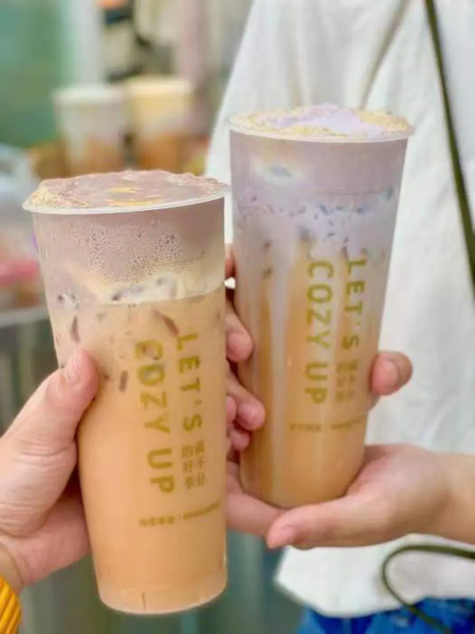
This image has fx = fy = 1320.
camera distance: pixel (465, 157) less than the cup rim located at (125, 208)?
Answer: no
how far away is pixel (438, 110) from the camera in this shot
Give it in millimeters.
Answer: 798 millimeters
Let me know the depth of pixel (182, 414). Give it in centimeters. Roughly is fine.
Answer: 61 centimeters
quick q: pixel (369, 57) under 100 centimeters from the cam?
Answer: yes
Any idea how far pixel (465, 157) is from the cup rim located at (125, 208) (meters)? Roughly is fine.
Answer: 0.29 meters
